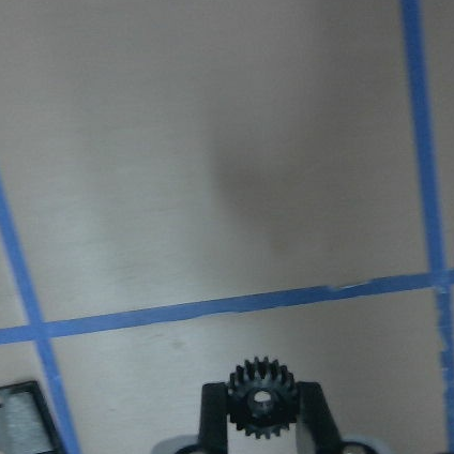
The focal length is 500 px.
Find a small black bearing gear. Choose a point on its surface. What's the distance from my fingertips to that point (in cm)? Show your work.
Where the fingertips would meet: at (260, 413), depth ≈ 16.0 cm
Small black bearing gear: at (263, 391), depth ≈ 15.5 cm
Ahead = object depth − fingertip depth = 15.5 − 16.0 = -0.5 cm
Right of the fingertips ≈ 0.1 cm
Down from the fingertips ≈ -0.9 cm
Total distance = √(ahead² + right² + down²) = √((-0.5)² + 0.1² + (-0.9)²) = 1.0 cm
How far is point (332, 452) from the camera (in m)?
0.116
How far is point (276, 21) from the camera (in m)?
0.254
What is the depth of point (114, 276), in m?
0.289
